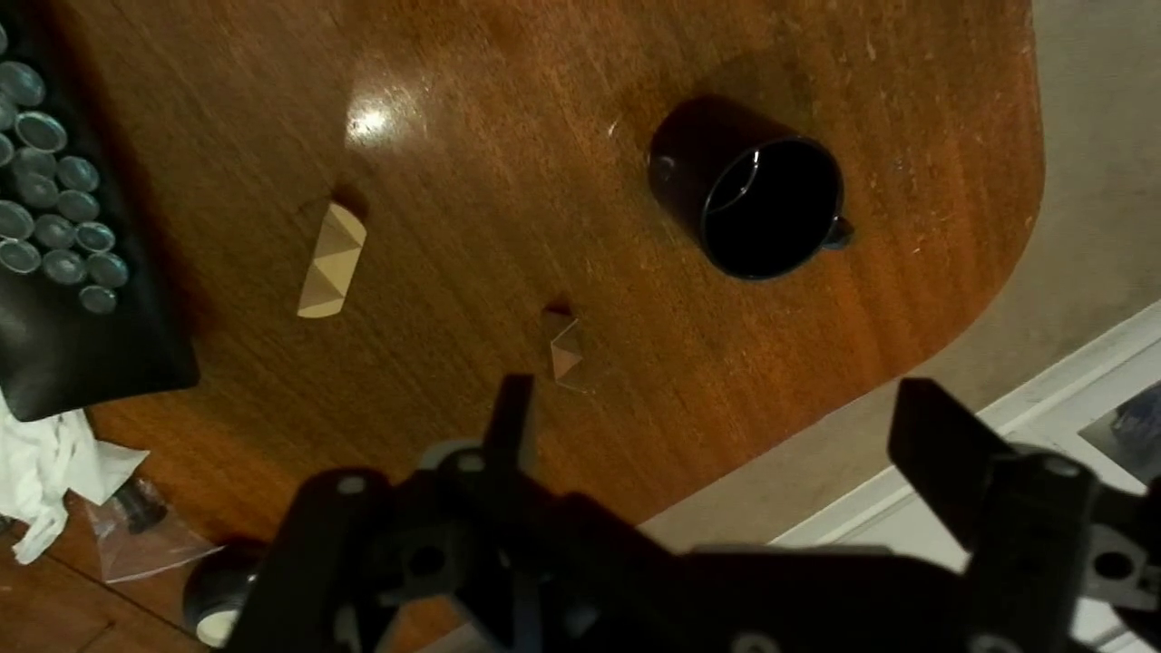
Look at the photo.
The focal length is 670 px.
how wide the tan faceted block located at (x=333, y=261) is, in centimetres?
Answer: 2.3 cm
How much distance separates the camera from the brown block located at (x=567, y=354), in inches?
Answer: 18.1 in
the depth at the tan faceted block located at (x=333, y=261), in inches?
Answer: 15.0 in
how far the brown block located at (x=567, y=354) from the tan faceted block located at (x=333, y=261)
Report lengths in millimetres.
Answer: 163 mm
